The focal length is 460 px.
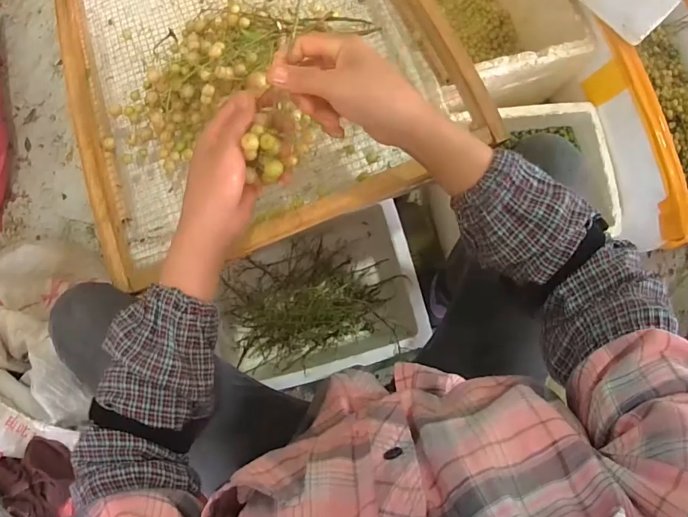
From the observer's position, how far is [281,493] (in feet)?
0.835

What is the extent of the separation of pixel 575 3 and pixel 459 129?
1.964 ft

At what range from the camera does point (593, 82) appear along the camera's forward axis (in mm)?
757

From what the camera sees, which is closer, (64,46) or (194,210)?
(194,210)

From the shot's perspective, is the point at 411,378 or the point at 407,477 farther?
the point at 411,378

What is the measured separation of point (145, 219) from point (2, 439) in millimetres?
366

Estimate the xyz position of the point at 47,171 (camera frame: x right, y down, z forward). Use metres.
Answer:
(-0.672, -0.183, 0.876)

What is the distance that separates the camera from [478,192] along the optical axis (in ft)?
1.101

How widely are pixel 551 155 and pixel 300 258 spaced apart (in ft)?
1.714

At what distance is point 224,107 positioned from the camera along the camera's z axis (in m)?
0.369

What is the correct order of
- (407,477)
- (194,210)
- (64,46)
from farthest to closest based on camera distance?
(64,46) > (194,210) > (407,477)

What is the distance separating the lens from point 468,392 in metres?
0.348

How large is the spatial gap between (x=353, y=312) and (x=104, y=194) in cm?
46.7

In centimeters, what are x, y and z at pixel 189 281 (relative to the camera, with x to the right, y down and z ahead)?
(-12.2, 2.0, 35.2)

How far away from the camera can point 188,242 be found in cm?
34.8

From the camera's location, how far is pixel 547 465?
0.216 metres

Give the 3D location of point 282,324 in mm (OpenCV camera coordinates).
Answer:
(-98, 108, 739)

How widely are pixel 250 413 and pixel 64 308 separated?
0.726 ft

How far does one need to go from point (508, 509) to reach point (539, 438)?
55 mm

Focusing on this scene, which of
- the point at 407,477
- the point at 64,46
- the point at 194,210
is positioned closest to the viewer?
the point at 407,477

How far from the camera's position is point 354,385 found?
0.494m

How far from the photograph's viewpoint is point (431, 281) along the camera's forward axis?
0.773m
